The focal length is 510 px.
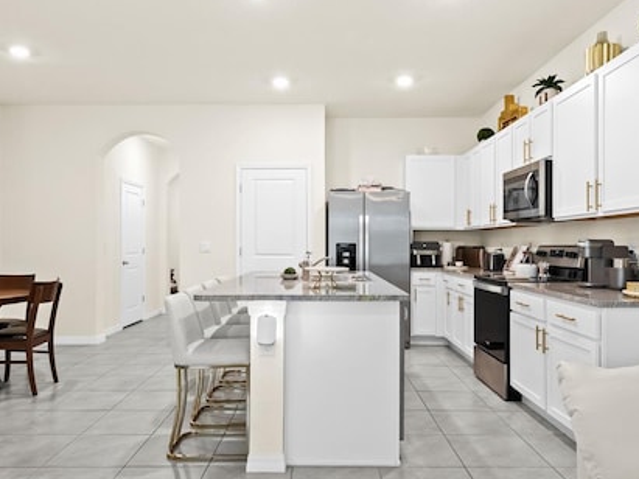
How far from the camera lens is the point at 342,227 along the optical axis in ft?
18.1

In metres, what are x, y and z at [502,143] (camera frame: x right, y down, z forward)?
(1.68, -0.88, 4.77)

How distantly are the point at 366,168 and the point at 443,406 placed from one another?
11.3 feet

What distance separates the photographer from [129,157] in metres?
7.18

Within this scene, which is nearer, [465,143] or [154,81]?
[154,81]

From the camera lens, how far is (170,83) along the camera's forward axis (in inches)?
195

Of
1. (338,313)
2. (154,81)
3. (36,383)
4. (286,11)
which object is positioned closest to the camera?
(338,313)

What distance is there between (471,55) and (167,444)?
3.73 m

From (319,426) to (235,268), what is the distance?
330 cm

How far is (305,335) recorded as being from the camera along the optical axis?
2.63m

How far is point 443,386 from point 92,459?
266 centimetres

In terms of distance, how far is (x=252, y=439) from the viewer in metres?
2.56

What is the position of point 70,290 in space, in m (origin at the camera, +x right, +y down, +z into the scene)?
(-2.85, 0.58, 5.69)

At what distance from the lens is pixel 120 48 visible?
13.4ft

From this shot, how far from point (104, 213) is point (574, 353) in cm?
507

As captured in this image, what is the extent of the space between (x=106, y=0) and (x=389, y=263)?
11.8 feet

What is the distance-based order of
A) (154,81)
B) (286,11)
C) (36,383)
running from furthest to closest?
(154,81), (36,383), (286,11)

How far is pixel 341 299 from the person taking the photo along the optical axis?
2.54 meters

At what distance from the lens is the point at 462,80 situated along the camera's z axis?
494cm

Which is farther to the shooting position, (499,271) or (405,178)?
(405,178)

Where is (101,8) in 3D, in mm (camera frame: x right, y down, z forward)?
(-1471, -1555, 3398)

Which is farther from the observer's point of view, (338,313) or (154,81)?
(154,81)

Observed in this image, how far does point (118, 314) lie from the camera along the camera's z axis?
21.9ft
